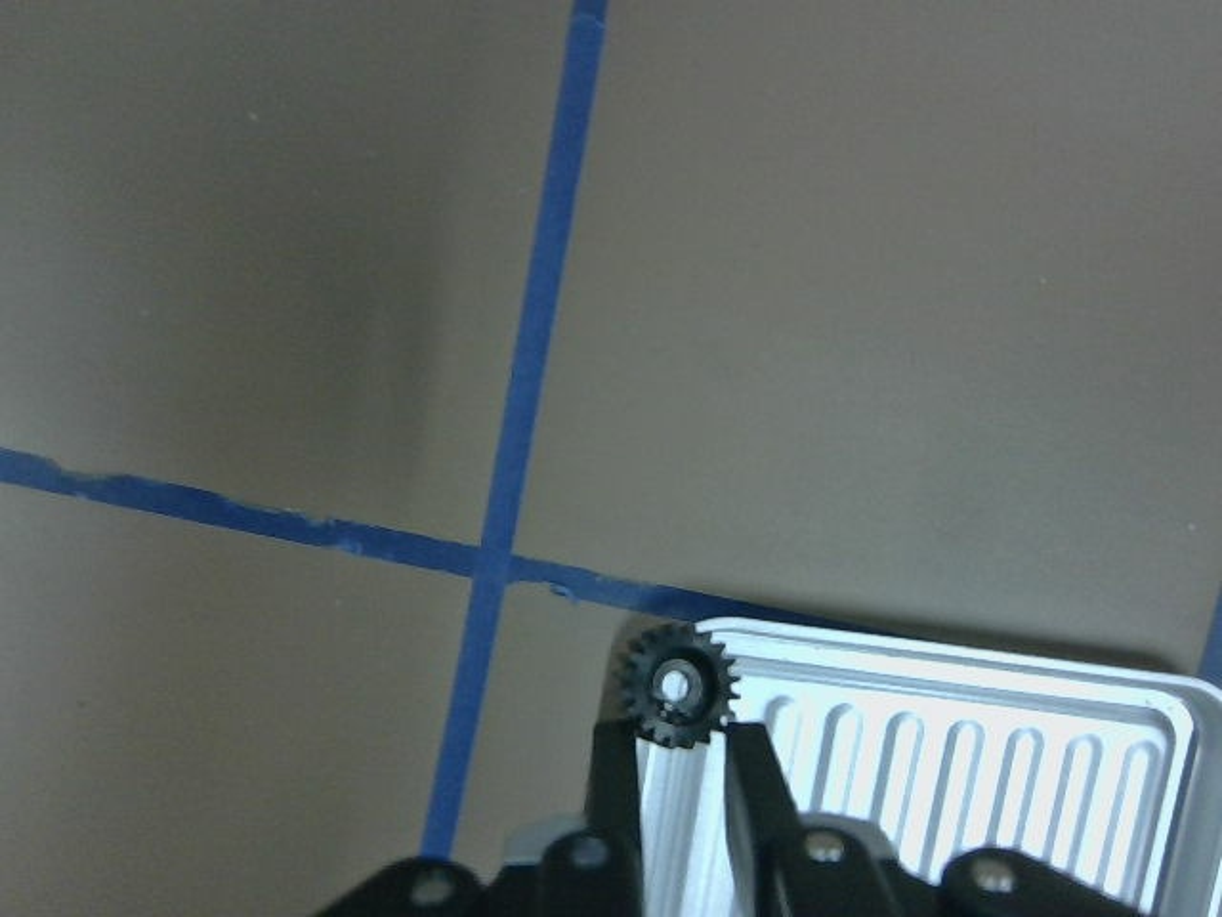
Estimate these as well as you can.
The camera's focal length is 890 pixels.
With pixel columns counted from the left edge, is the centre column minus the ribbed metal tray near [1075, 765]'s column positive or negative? Negative.
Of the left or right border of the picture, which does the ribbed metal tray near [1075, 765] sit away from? Left.
